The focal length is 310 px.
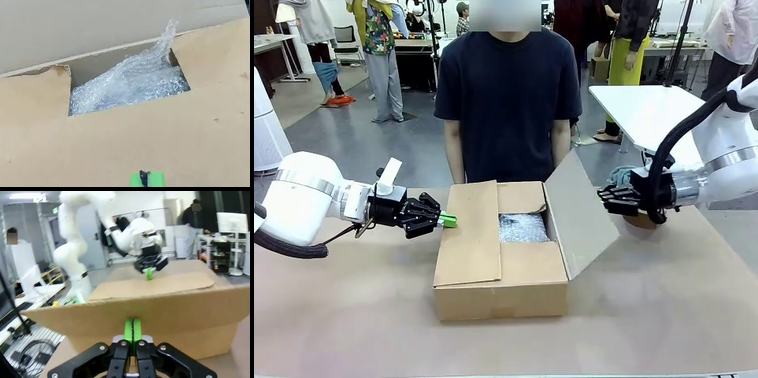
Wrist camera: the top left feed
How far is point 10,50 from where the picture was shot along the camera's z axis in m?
0.358

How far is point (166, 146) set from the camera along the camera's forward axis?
0.190m

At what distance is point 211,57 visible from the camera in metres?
0.288

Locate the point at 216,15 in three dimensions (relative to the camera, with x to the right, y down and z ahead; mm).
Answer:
(109, -94, 354)

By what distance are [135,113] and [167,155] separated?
0.053 metres

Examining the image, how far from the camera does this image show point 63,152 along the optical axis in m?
0.205

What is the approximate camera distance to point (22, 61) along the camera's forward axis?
35.7 cm

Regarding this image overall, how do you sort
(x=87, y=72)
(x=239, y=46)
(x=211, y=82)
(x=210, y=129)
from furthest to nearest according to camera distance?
1. (x=87, y=72)
2. (x=239, y=46)
3. (x=211, y=82)
4. (x=210, y=129)

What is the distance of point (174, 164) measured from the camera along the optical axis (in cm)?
17.8

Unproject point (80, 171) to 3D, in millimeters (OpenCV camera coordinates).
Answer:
(-28, 49, 189)

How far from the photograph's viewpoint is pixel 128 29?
35.4cm

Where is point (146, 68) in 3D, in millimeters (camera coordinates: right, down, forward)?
(20, -24, 300)

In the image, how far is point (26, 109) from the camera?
280 mm

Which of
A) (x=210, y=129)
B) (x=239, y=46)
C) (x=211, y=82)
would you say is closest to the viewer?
(x=210, y=129)

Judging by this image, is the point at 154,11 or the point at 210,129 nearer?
the point at 210,129

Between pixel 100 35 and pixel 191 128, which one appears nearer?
pixel 191 128

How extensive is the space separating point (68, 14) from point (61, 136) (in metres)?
0.187

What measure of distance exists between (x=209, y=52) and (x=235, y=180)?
0.542ft

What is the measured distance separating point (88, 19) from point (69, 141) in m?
0.186

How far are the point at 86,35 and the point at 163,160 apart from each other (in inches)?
8.54

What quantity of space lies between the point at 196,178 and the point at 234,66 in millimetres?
136

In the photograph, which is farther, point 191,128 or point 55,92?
point 55,92

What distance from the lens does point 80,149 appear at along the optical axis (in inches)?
8.07
